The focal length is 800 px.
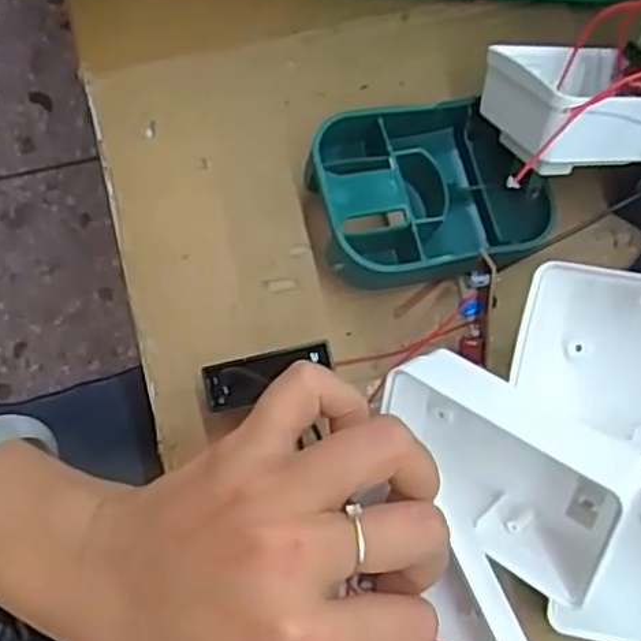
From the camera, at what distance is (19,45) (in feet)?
3.993

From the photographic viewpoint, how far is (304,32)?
362 mm

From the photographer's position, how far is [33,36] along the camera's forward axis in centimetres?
121.7

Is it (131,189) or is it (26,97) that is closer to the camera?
(131,189)

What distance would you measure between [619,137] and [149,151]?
0.186 m

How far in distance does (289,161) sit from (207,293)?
6.7 centimetres

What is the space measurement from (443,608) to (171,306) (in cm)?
15.8

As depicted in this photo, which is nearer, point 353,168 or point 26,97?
point 353,168

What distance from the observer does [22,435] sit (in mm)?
283

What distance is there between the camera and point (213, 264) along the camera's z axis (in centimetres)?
33.2

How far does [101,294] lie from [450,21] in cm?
83.6

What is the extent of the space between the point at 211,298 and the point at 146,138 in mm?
75

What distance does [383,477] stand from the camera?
23.4cm

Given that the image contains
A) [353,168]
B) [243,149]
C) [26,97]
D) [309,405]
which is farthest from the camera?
[26,97]

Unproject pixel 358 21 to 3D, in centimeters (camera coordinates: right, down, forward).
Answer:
(1.7, -13.0, 36.4)

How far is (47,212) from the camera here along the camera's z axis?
1.142 metres

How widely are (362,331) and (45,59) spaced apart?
1044 mm

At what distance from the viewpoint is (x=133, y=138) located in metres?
0.344

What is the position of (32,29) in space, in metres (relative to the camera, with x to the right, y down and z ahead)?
(-0.424, -0.424, 1.218)

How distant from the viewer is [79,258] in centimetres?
113.2

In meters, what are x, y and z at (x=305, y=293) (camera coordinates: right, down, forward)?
(-0.006, -0.011, 0.332)

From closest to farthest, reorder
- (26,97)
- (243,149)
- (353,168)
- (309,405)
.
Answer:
(309,405)
(353,168)
(243,149)
(26,97)

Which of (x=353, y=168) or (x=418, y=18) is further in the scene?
(x=418, y=18)
